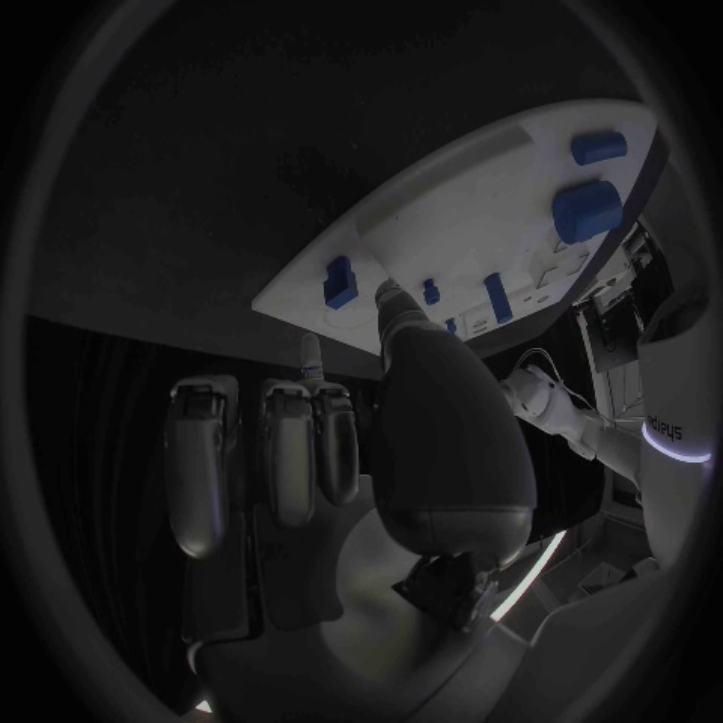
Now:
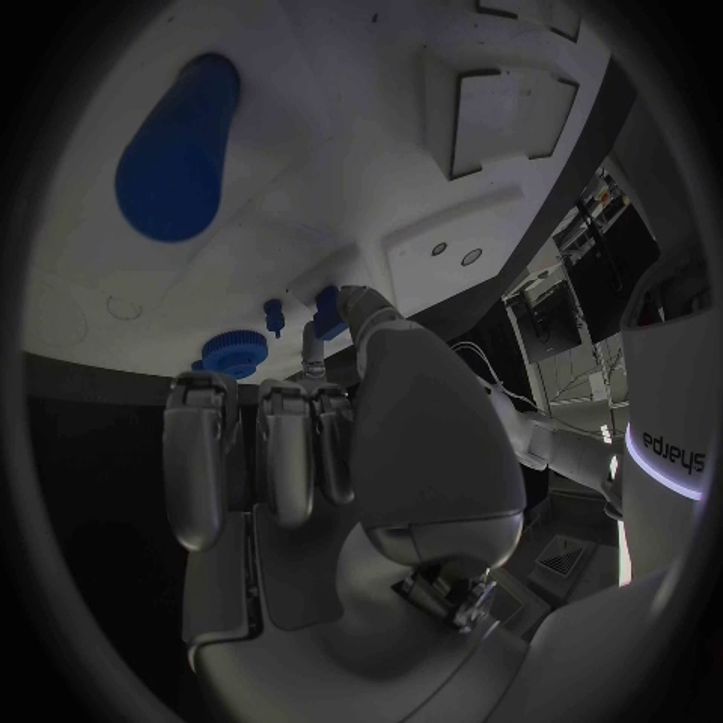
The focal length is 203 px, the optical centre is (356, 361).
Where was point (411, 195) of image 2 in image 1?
[519, 283]
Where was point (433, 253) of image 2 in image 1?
[523, 301]
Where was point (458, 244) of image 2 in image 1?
[535, 296]
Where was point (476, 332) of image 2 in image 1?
[547, 337]
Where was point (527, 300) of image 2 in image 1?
[596, 307]
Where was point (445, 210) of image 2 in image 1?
[531, 285]
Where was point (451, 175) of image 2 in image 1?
[536, 288]
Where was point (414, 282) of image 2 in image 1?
[512, 311]
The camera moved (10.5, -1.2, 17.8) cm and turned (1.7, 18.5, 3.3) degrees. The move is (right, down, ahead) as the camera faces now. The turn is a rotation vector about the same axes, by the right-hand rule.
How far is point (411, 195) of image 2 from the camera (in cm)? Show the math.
Same point in image 1: (519, 283)
Lens distortion: too large to triangulate
Depth by eye ≈ 9.7 cm
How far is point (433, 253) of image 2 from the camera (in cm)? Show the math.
Same point in image 1: (523, 301)
Lens distortion: too large to triangulate
Depth by eye ≈ 14.2 cm
